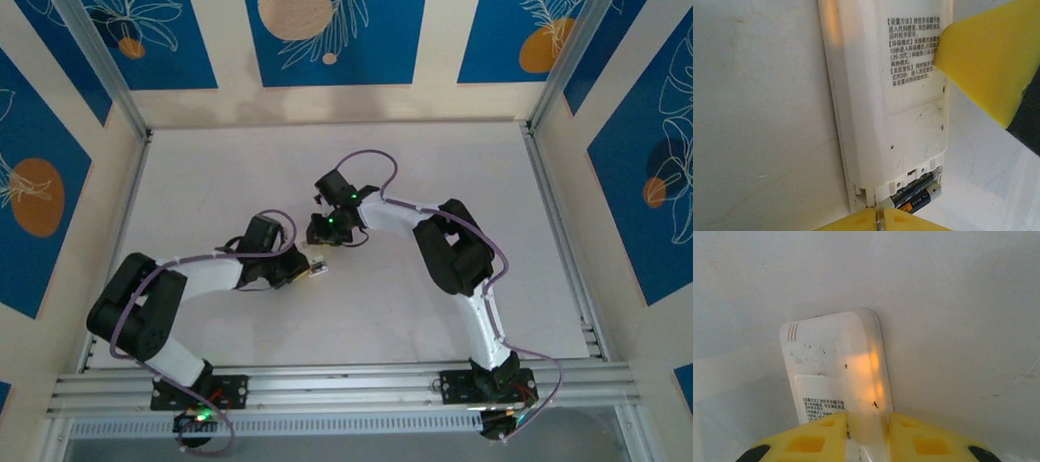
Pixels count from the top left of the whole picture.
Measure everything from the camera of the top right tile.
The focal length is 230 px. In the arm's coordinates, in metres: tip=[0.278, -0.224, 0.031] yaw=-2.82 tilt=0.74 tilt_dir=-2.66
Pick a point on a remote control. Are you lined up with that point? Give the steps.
Remote control: at (888, 112)
Spot straight below the gripper: (857, 202)
Gap right in the image ≈ 0.002 m
Gap up in the image ≈ 0.046 m
Image right, in the arm's axes = (cos(yaw), sin(yaw)) = (cos(-2.82), sin(-2.82)) = (-0.949, -0.316)
Image up, in the arm's axes = (-sin(yaw), cos(yaw)) = (0.316, -0.949)
Move = gap right × image right + gap up × image up = 0.002 × (-0.949, -0.316) + 0.046 × (0.316, -0.949) = (0.013, -0.044) m
Target = tip + move = (0.278, -0.224) + (0.013, -0.044) = (0.291, -0.268) m
Distance to move = √(0.013² + (-0.044)²) = 0.046 m
Lined up (within 0.02 m)? 0.046 ≥ 0.02, so no
